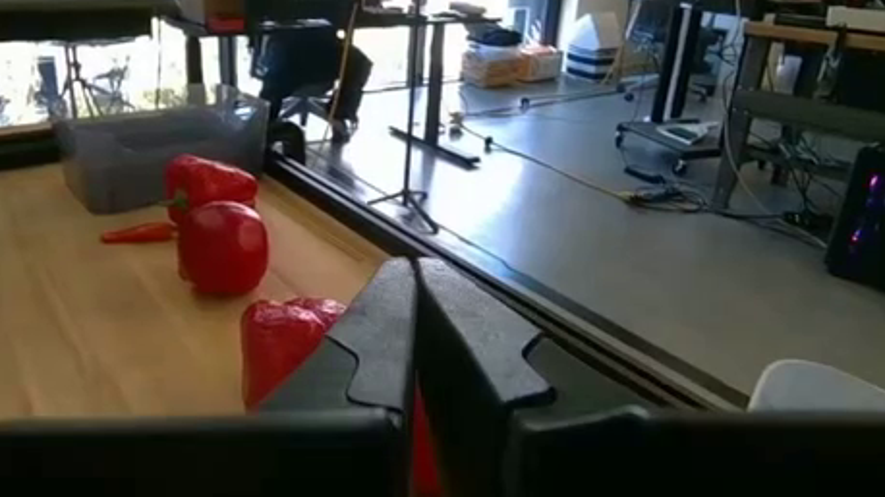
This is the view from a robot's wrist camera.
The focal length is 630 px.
How far to go forward till I'm level with the red pepper at pixel column 207, row 182?
38.7 cm
In which lateral direction, left or right, does the red pepper at pixel column 207, row 182 sit relative to the gripper?
left
Estimate the left/right move needed to align the gripper with the red tomato at pixel column 225, row 242.
left by 10.5 cm
